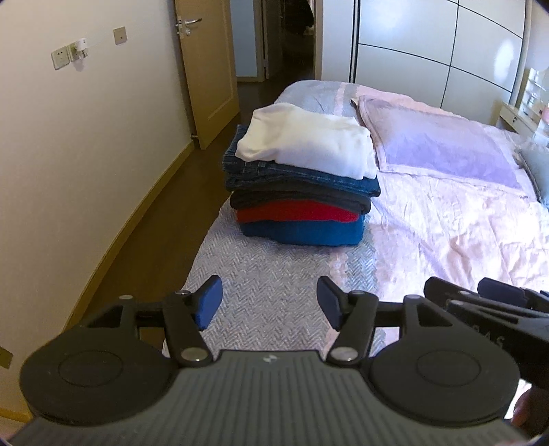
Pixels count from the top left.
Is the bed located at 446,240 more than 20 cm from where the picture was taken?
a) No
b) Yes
b)
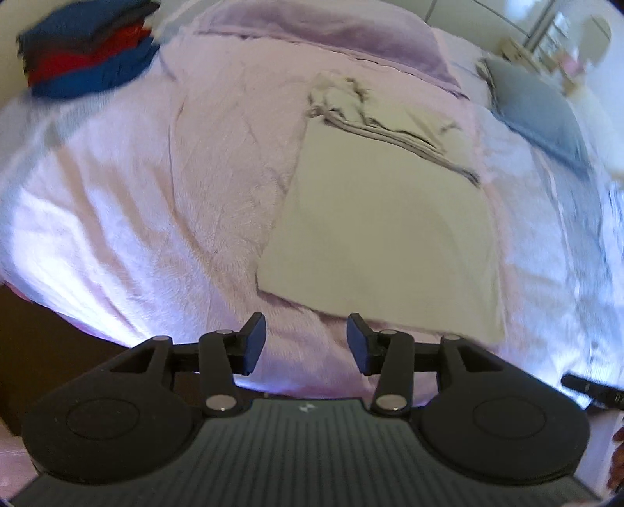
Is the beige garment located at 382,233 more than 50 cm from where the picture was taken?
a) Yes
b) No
b)
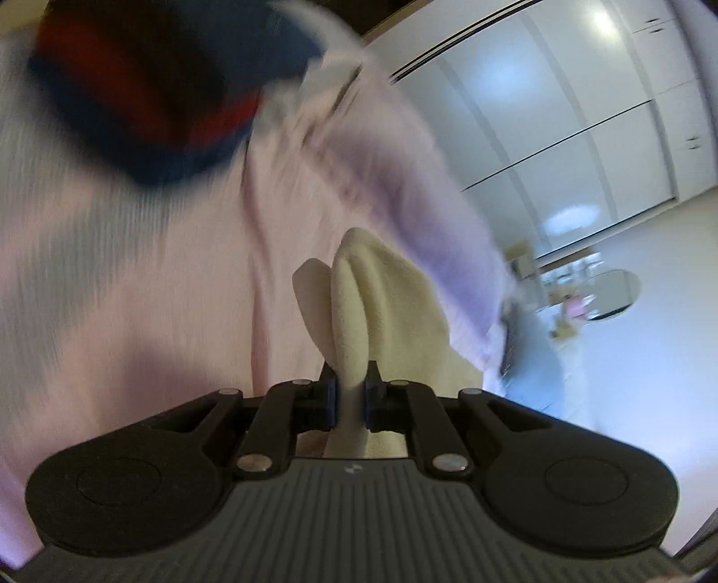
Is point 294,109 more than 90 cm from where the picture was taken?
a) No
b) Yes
a)
